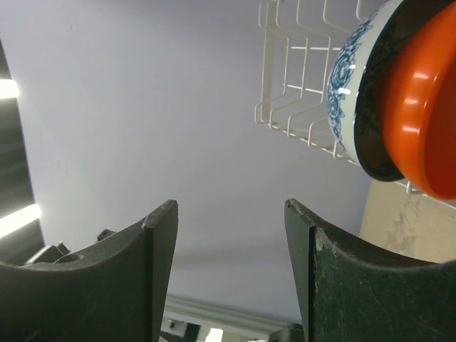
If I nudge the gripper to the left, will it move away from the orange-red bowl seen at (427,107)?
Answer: yes
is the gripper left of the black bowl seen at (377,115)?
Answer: yes
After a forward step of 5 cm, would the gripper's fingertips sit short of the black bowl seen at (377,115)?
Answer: no
